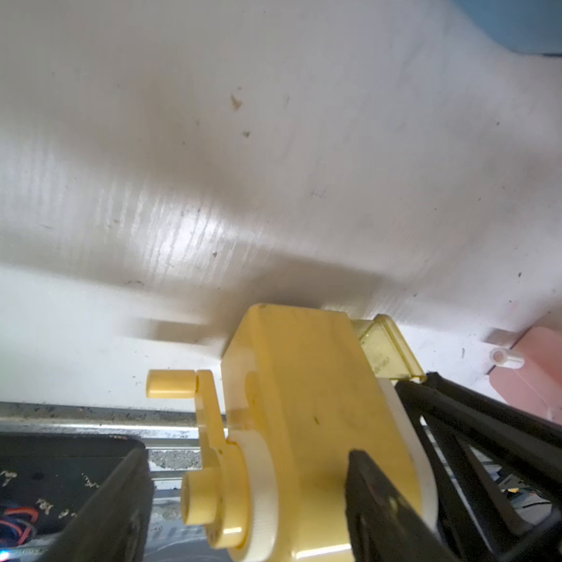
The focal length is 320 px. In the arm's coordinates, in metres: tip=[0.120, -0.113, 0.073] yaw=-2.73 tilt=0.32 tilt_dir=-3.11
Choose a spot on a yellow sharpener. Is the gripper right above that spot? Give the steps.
Yellow sharpener: pixel (308, 422)
Going straight down, the gripper lands at: (249, 467)
Offset right in the picture: about 0.022 m
Offset up in the picture: about 0.002 m
Picture right, in the arm's axes = (cos(yaw), sin(yaw)) = (cos(-2.73), sin(-2.73)) = (-0.916, -0.400)
Picture up, in the arm's axes = (-sin(yaw), cos(yaw)) = (0.400, -0.916)
Move = offset right * picture right + offset up * picture up = 0.022 * (-0.916, -0.400) + 0.002 * (0.400, -0.916) = (-0.019, -0.011) m
New position = tip + move = (0.120, -0.113) + (-0.019, -0.011) = (0.101, -0.124) m
Length of the move = sqrt((-0.019)^2 + (-0.011)^2) = 0.022 m
Lined up (within 0.02 m)? 0.022 >= 0.02, so no
